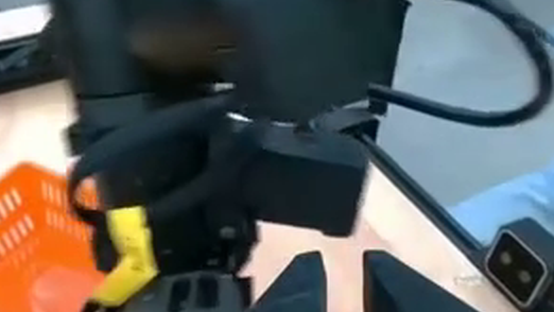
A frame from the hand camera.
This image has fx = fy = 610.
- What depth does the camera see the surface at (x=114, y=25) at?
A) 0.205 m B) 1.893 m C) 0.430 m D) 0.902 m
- A
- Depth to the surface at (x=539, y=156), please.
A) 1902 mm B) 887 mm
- A
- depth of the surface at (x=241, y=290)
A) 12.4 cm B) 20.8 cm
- B
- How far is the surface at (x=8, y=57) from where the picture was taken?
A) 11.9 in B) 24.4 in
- B
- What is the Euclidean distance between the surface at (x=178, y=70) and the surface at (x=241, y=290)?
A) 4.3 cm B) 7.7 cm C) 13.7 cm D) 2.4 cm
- B
